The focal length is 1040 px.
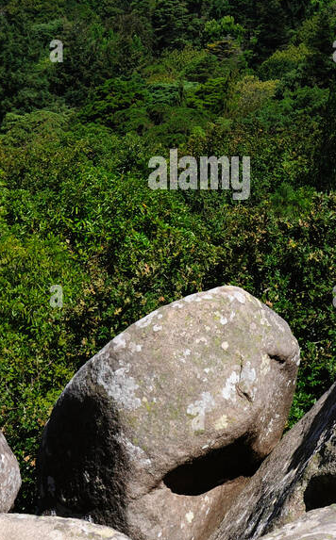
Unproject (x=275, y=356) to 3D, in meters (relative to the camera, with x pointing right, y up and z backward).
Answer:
(1.04, -0.84, -10.08)

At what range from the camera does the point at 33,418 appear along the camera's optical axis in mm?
17646

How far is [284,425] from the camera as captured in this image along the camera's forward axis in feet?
34.4

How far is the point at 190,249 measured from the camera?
2088 centimetres

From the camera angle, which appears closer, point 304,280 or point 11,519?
point 11,519

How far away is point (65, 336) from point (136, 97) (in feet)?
158

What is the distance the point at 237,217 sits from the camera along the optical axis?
21999 mm

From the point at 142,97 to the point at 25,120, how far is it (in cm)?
788

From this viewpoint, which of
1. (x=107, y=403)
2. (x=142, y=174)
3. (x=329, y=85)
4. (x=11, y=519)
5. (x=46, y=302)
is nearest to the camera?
(x=11, y=519)

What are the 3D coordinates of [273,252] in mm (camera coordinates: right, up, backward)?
(1936, 333, -19004)

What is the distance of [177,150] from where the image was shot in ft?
152

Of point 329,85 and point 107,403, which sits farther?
point 329,85

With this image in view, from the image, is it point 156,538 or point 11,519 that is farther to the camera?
point 156,538

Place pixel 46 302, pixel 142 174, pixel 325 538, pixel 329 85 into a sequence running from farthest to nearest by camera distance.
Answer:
pixel 329 85 → pixel 142 174 → pixel 46 302 → pixel 325 538

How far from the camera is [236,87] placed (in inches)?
2684

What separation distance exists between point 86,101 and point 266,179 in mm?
38060

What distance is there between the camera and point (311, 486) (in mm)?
7917

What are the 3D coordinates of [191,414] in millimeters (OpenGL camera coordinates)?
(210, -1292, -9371)

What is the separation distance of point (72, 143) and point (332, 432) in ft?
147

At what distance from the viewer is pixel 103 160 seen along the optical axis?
44.5 meters

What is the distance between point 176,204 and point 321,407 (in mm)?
21324

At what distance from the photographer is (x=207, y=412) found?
31.1ft

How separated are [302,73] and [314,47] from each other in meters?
5.83
